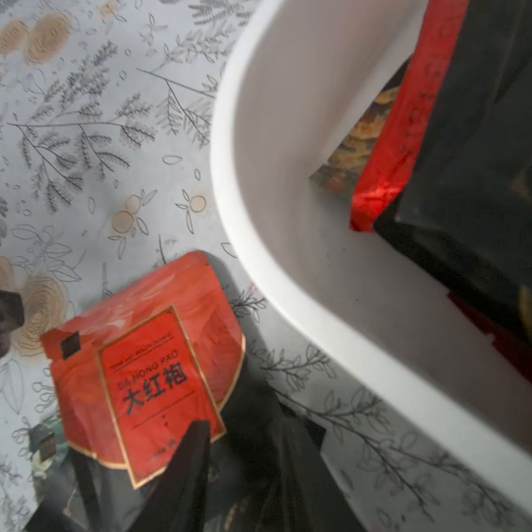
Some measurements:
Prompt: Looking at the image, is the white storage box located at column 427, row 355 situated on the gripper's left or right?
Response: Right

Prompt: Determine the axial distance between the fingertips and the white storage box. I need it in inches.
Response: About 0.6 inches

